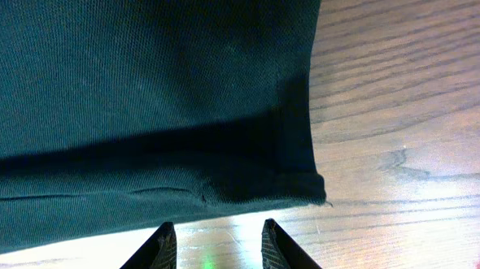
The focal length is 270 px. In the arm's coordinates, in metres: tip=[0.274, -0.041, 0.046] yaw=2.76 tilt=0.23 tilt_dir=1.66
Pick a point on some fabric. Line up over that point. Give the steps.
Fabric: pixel (135, 122)
Spot straight below the gripper: (207, 162)
Error right in the picture ≈ -0.035 m
Error up in the picture ≈ 0.017 m
Picture right, in the arm's axes = (cos(yaw), sin(yaw)) = (cos(2.76), sin(2.76)) = (-0.928, 0.372)
Picture up, in the arm's axes = (-sin(yaw), cos(yaw)) = (-0.372, -0.928)
Move = error right × picture right + error up × picture up = -0.035 × (-0.928, 0.372) + 0.017 × (-0.372, -0.928) = (0.026, -0.029) m
Goal = tip + move = (0.274, -0.041) + (0.026, -0.029) = (0.300, -0.070) m
Distance to move = √(0.026² + (-0.029)²) = 0.039 m
Lined up before the move (within 0.02 m)? 0.039 ≥ 0.02, so no
